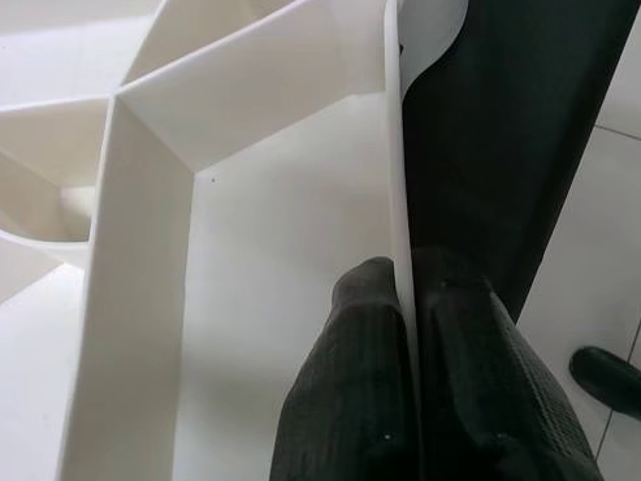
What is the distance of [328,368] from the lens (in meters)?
0.066

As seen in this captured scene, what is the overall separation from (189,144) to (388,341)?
107 mm

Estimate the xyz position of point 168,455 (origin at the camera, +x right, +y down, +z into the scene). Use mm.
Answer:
(-36, 51, 130)

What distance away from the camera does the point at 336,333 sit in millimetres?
71

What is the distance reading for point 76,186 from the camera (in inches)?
7.04

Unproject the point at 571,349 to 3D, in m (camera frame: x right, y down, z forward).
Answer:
(0.371, 0.161, 0.766)

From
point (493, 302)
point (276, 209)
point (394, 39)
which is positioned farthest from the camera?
point (276, 209)

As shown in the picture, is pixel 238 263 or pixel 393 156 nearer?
pixel 393 156

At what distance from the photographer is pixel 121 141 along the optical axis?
14.0 cm

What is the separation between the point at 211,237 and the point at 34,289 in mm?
69

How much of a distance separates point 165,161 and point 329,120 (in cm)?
4.7

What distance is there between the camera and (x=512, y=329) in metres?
0.067

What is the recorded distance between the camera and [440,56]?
158mm

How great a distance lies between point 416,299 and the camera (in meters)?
0.077

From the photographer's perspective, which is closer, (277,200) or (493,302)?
(493,302)

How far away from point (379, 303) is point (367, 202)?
6.8 centimetres

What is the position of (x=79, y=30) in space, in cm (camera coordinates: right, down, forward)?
(-9.3, -8.1, 21.4)

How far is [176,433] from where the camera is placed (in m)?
0.134

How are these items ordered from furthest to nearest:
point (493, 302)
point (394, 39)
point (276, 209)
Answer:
point (276, 209) > point (394, 39) > point (493, 302)

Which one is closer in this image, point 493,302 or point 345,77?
point 493,302

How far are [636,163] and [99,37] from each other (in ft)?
2.784

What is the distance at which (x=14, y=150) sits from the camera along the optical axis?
0.563 ft
